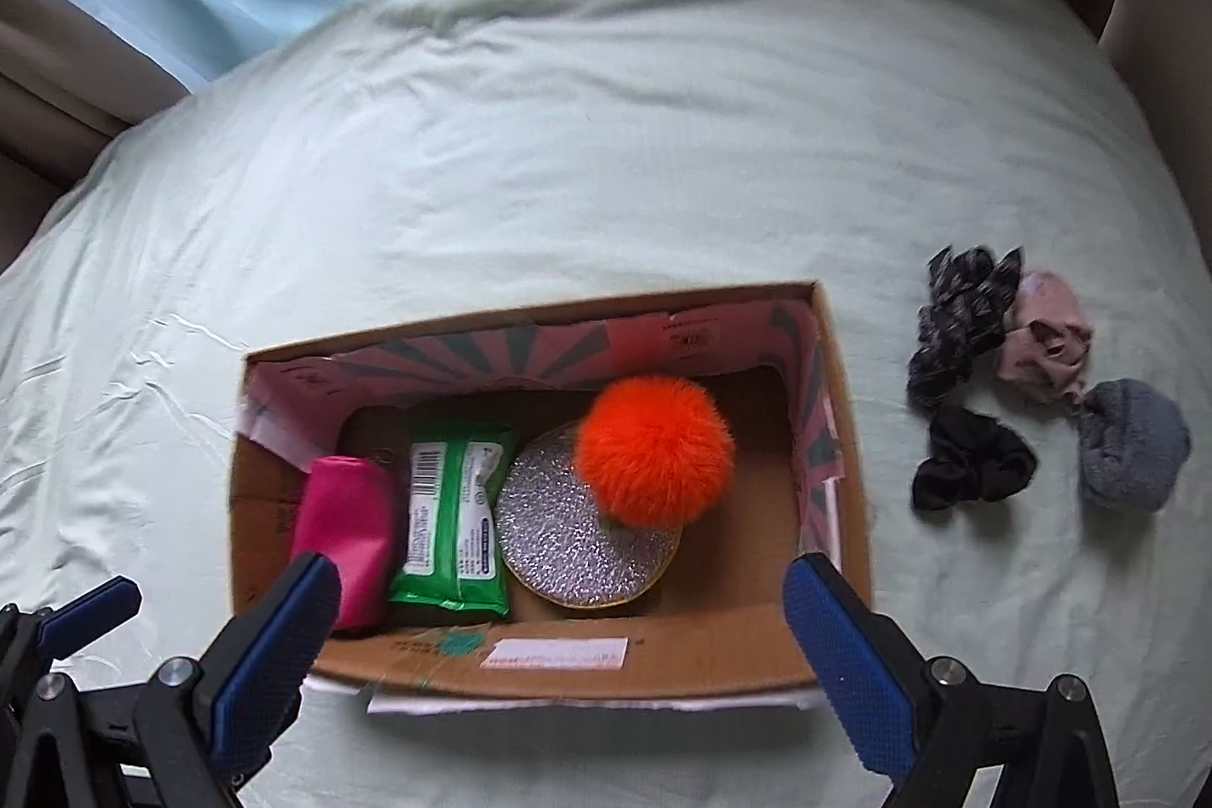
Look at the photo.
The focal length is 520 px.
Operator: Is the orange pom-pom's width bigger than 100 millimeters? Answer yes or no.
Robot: no
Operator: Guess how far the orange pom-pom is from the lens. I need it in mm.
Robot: The z-distance from the camera to the orange pom-pom is 214 millimeters.
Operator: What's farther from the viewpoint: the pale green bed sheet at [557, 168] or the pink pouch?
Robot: In this photo, of the pale green bed sheet and the pink pouch, the more distant one is the pale green bed sheet.
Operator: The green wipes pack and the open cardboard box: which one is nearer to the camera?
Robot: Of the open cardboard box and the green wipes pack, the one nearer the lens is the open cardboard box.
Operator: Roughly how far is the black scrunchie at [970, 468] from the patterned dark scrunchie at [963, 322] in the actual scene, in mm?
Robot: The patterned dark scrunchie at [963, 322] lies at a distance from the black scrunchie at [970, 468] of about 78 millimeters.
